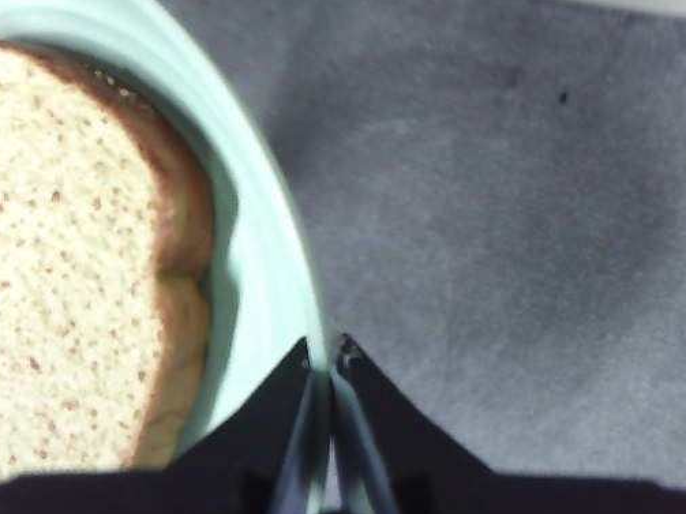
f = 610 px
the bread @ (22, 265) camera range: 16.9 centimetres
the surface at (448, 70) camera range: 29.9 centimetres
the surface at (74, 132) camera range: 15.6 centimetres
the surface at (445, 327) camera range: 28.5 centimetres
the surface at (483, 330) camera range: 28.0 centimetres
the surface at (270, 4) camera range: 34.4 centimetres
